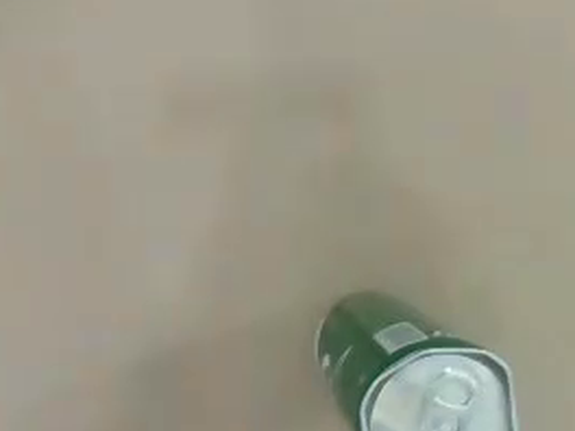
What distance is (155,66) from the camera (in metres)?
0.35

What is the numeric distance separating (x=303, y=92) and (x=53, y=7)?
12.2 cm

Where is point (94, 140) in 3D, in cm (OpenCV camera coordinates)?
(-8.8, -3.6, 35.3)

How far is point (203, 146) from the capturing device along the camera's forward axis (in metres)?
0.36

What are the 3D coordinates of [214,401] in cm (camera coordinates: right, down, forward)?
(-3.5, 8.6, 35.9)

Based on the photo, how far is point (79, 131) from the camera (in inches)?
13.86

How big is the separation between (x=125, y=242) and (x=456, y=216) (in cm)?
15.3

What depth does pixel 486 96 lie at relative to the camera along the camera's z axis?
1.192ft

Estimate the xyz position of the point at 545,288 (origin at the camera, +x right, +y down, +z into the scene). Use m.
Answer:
(0.125, 0.033, 0.367)

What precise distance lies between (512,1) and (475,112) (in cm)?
5.9

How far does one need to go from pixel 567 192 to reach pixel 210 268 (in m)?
0.17

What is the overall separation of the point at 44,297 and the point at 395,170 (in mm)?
171

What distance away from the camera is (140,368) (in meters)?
0.36

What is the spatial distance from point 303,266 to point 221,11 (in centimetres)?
12.3

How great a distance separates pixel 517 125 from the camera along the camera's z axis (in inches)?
14.34

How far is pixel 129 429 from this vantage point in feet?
1.17

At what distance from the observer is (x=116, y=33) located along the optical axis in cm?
35.1

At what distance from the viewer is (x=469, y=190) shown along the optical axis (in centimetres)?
36.4
